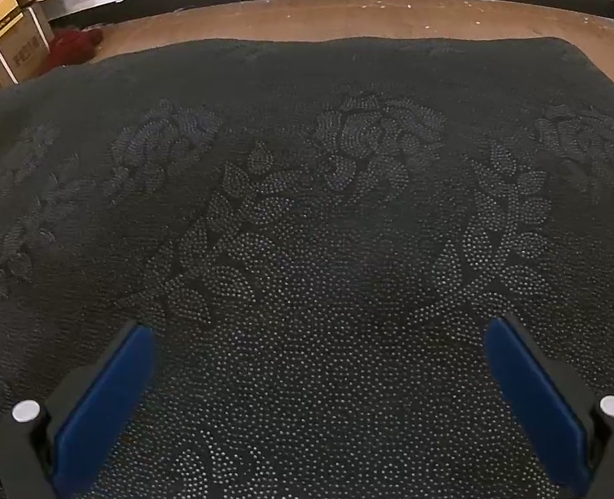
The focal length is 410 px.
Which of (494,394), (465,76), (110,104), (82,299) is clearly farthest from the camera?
(110,104)

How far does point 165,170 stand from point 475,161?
0.209m

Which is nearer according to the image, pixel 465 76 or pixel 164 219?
pixel 164 219

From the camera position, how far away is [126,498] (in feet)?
0.525

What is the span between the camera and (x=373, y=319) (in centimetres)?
20.0

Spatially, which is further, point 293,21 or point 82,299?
point 293,21

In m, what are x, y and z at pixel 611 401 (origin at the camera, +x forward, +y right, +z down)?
(0.066, 0.065, 0.035)

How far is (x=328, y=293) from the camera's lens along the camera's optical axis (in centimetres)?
21.0

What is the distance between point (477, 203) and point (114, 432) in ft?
0.719

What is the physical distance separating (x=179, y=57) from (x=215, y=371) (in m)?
0.300

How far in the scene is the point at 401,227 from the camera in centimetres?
22.6

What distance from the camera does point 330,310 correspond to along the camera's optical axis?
0.205m

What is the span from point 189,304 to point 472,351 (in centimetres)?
14.8

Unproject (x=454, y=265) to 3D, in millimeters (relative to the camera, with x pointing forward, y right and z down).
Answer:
(210, 79, 10)

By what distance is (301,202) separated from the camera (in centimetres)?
24.2

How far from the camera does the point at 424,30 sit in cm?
110.4

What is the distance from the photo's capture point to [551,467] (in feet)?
0.226

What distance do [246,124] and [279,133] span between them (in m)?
0.028

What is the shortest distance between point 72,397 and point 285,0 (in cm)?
153.0

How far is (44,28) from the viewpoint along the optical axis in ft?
3.855

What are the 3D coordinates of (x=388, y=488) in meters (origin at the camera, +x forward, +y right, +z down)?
(0.156, 0.034, 0.107)

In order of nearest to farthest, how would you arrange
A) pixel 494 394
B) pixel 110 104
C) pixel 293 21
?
pixel 494 394
pixel 110 104
pixel 293 21

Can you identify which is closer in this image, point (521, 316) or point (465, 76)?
point (521, 316)
